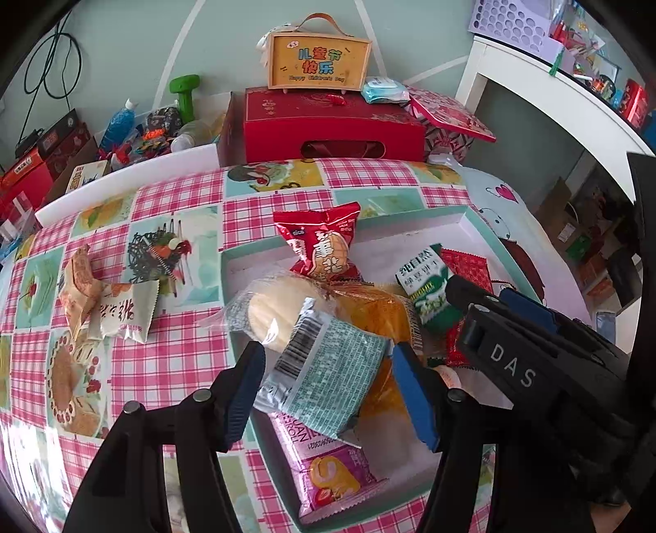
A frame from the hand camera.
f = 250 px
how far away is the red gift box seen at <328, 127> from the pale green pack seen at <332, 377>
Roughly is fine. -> 38 cm.
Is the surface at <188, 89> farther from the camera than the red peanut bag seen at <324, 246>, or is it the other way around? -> The surface at <188, 89>.
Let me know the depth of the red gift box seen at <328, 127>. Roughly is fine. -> 35 cm.
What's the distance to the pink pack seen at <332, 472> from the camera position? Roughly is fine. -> 12 cm.
